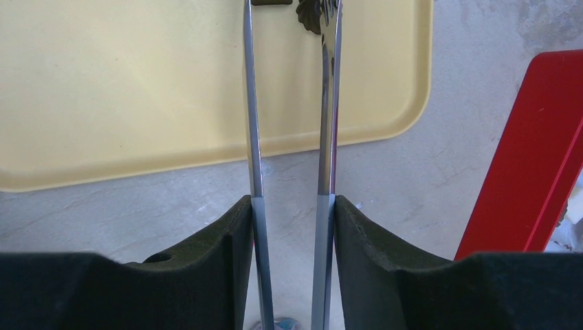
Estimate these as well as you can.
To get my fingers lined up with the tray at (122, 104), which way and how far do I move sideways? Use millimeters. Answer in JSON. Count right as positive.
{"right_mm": -109}
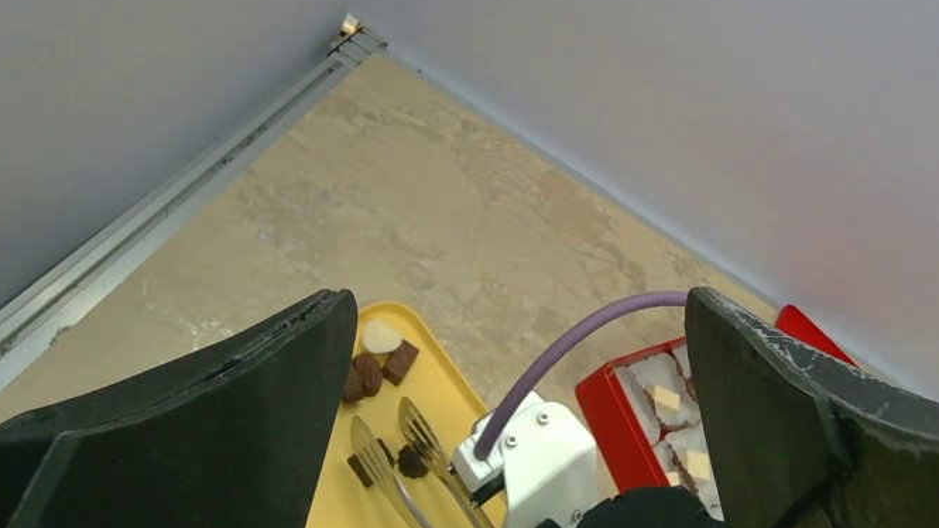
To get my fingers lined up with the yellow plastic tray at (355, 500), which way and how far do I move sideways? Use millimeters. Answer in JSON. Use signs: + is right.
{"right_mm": -137}
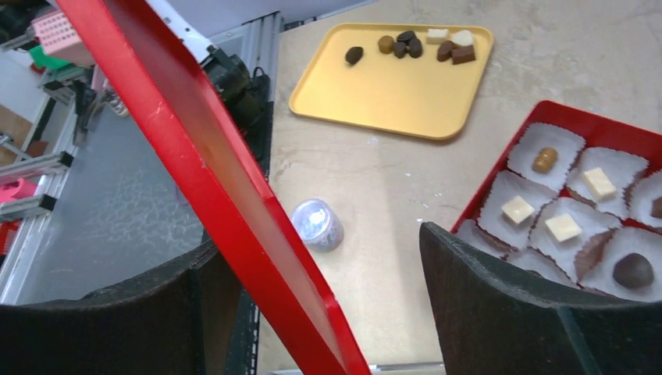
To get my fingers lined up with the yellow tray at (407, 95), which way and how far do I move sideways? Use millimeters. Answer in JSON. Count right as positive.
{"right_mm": 115}
